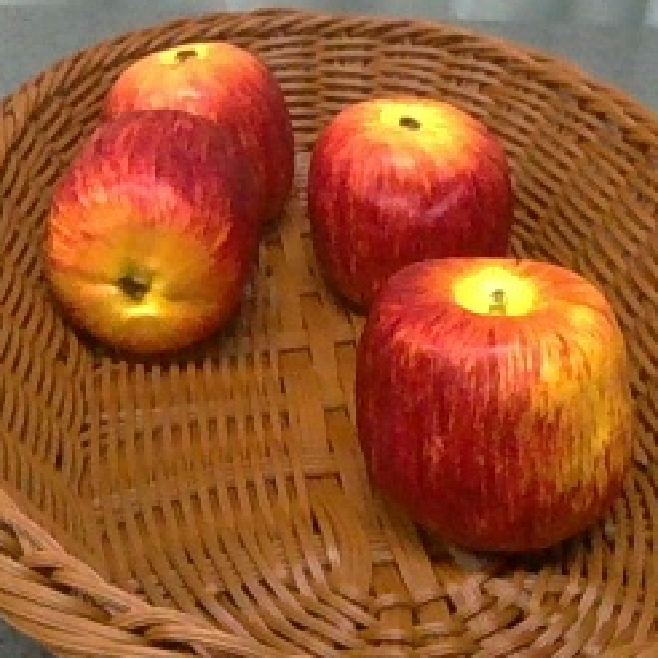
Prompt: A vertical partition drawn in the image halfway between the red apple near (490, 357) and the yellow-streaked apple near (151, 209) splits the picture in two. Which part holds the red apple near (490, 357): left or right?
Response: Right.

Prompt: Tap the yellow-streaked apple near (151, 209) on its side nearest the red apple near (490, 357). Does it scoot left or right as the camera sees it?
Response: Left.

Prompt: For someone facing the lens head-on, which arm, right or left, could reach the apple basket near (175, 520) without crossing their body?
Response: Right.

